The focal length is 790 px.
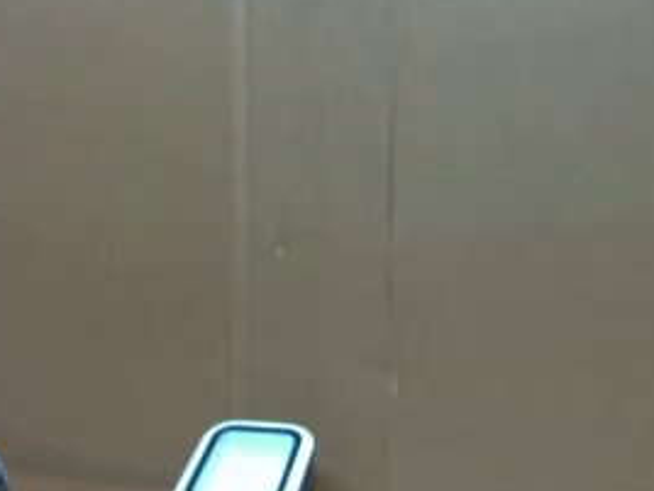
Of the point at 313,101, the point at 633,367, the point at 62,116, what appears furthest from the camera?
the point at 62,116

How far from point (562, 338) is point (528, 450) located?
3.82 inches

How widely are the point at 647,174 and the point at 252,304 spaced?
13.59 inches

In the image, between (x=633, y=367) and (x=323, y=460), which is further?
(x=323, y=460)

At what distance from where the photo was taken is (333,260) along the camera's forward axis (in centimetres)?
66.9

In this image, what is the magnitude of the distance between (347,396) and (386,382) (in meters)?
0.04

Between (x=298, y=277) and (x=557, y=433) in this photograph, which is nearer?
(x=557, y=433)

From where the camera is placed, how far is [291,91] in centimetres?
66.2

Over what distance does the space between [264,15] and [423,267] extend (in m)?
0.25

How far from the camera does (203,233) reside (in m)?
0.71

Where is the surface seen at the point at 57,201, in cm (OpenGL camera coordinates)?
(-25.0, 4.2, -76.0)

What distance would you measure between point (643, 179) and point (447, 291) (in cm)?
17.5

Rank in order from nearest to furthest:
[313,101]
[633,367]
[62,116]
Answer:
[633,367], [313,101], [62,116]

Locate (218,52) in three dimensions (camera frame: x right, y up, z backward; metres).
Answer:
(-0.091, 0.165, -0.681)

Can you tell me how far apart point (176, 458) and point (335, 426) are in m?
0.16

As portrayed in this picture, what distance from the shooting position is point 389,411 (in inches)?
26.36

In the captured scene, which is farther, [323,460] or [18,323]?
[18,323]

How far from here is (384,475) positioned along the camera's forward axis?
2.227 feet

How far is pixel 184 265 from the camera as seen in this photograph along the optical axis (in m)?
0.72

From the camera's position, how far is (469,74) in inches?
24.02

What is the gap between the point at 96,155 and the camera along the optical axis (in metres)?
0.74

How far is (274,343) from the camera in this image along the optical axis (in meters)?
0.70

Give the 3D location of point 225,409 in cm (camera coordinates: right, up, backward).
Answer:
(-8.8, -14.5, -72.4)
